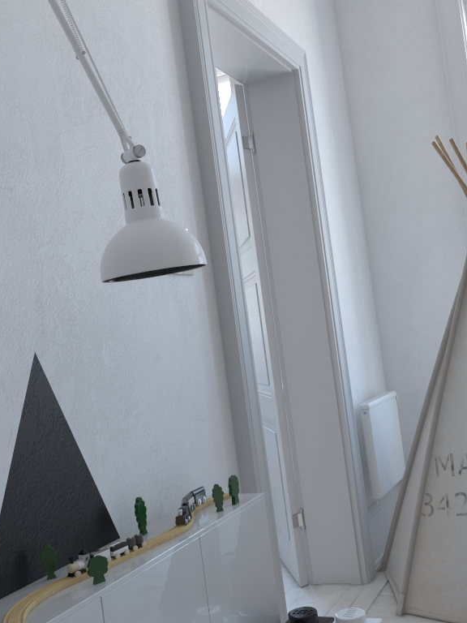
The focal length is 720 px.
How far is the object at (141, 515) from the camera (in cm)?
154.3
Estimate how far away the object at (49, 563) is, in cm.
130.6
